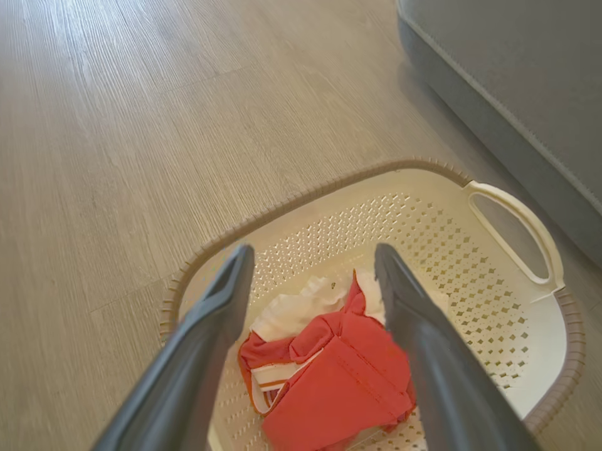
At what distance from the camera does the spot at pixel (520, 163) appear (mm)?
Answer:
374
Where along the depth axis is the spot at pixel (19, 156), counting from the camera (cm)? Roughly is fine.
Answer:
47
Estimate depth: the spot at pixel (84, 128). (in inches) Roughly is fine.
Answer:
20
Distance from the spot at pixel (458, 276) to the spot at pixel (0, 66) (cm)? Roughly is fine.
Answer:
84
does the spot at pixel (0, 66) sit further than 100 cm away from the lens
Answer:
no
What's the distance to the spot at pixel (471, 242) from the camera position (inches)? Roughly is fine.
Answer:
12
